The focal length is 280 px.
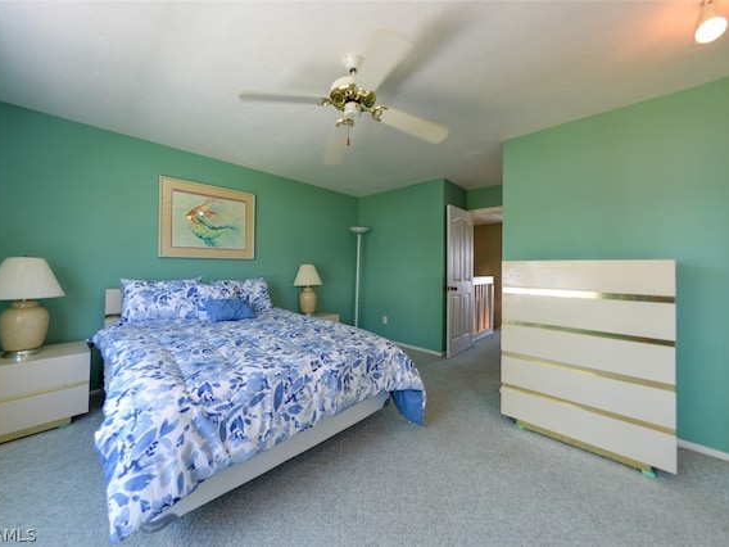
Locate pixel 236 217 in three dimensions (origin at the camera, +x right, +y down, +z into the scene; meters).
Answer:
(-1.58, -0.68, 3.42)

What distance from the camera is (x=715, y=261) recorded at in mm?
1932

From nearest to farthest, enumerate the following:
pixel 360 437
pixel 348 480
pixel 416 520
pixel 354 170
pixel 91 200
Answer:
pixel 416 520 → pixel 348 480 → pixel 360 437 → pixel 91 200 → pixel 354 170

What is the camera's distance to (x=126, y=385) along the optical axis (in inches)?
46.7

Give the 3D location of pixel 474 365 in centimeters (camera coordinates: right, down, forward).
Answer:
(138, 117, 365)

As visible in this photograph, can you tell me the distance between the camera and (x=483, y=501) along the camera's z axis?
150 centimetres

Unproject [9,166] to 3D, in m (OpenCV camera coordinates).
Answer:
(-2.82, -0.85, 2.14)

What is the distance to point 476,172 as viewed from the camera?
368 cm

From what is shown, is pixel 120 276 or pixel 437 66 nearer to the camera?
pixel 437 66

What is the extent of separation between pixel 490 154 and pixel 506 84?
1.22 meters

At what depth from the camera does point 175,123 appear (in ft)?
8.07

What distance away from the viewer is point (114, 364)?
1.52 metres

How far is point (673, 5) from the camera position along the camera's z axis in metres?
1.40

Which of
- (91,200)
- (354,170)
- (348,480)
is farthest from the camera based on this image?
(354,170)

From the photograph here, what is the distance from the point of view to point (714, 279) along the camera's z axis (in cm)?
194

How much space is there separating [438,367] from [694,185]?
105 inches

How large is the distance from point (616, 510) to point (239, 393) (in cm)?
198

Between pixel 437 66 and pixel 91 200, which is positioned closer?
pixel 437 66

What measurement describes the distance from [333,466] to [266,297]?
1968mm

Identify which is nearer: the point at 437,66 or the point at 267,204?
the point at 437,66

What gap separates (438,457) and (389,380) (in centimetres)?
55

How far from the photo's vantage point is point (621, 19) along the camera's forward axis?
1.45 m

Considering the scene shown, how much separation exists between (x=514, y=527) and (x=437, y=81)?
8.40ft
